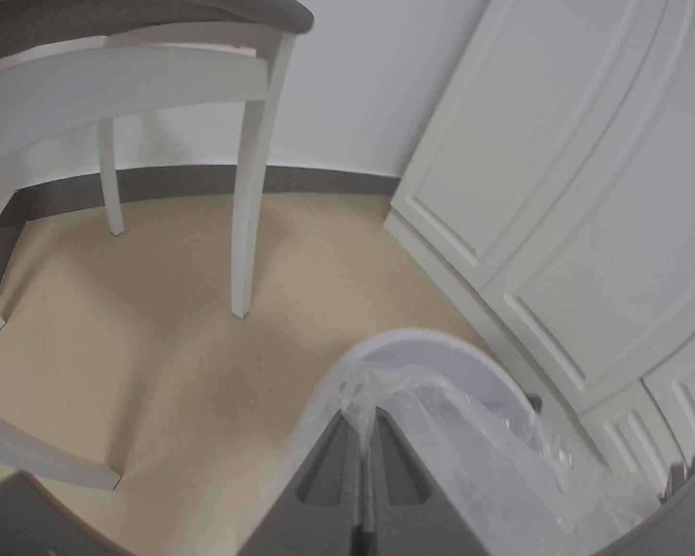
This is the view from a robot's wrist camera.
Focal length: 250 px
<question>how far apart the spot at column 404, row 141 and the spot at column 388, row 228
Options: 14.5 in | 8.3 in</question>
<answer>14.5 in</answer>
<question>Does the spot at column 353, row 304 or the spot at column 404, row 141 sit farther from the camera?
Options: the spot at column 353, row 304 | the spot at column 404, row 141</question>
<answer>the spot at column 404, row 141</answer>
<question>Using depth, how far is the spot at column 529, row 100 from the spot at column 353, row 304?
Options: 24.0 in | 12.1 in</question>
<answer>24.0 in</answer>
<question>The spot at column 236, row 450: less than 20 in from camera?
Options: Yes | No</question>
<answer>Yes</answer>
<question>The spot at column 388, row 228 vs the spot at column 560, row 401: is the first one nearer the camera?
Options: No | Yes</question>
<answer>No</answer>
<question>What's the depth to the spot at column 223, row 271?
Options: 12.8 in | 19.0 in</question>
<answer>19.0 in</answer>
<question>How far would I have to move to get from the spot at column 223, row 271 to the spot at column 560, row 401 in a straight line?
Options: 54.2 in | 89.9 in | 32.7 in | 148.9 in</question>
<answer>32.7 in</answer>
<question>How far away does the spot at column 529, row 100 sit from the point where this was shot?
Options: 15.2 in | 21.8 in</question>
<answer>15.2 in</answer>
